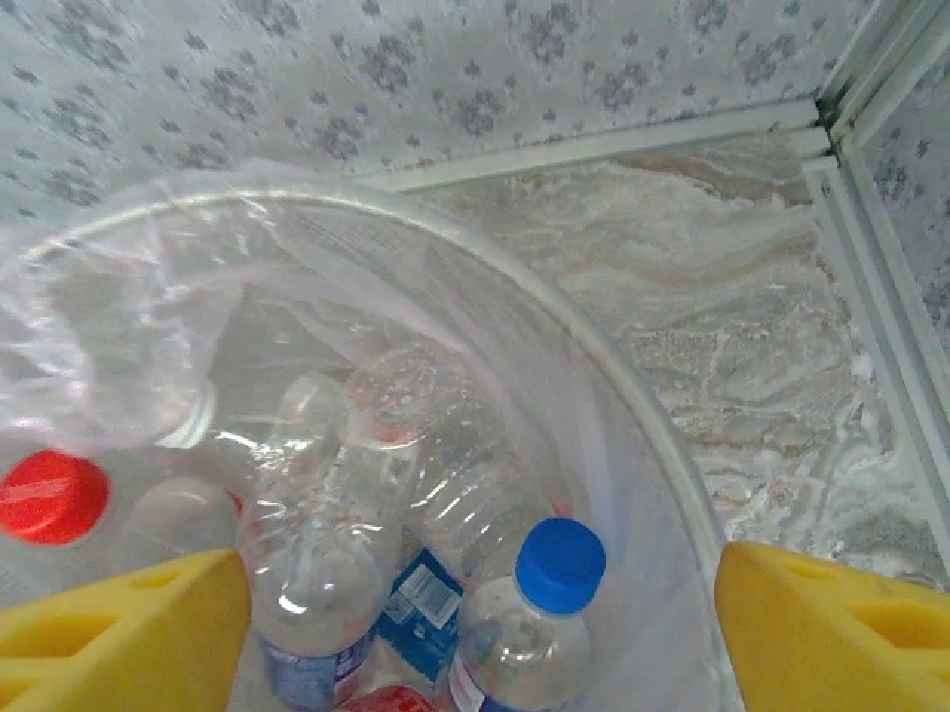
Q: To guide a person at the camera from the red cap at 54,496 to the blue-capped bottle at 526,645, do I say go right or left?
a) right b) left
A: a
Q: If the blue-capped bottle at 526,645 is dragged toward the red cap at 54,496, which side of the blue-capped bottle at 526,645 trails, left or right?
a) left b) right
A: b
